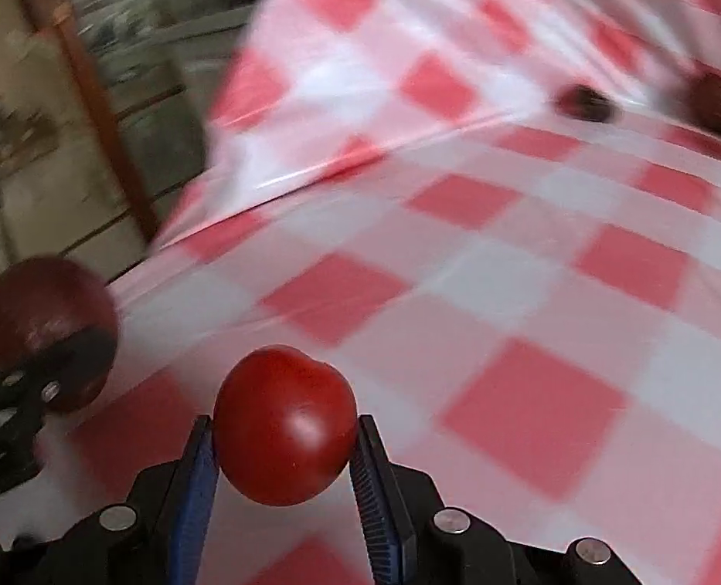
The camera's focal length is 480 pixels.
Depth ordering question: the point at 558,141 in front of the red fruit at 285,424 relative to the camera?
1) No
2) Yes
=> 1) No
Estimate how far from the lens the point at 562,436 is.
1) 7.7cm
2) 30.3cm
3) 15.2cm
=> 3) 15.2cm
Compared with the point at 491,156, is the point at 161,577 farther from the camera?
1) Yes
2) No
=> 2) No
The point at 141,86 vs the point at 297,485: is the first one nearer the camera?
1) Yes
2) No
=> 2) No
